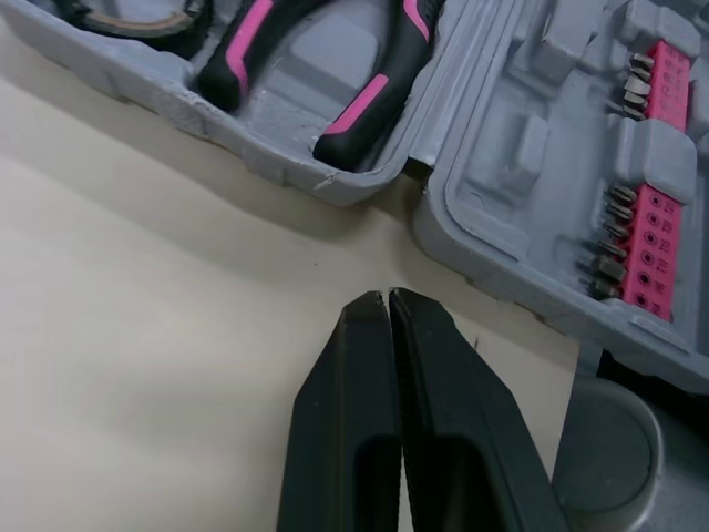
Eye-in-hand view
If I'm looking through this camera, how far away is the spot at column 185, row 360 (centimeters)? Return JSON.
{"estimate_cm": 11}

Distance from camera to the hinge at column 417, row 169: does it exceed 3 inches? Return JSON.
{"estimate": true}

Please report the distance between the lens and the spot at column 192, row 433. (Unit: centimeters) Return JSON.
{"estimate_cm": 11}

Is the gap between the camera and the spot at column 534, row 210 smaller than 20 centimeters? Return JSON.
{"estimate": true}

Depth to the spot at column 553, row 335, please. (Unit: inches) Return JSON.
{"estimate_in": 6}

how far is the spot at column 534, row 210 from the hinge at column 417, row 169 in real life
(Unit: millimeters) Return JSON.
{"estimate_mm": 48}

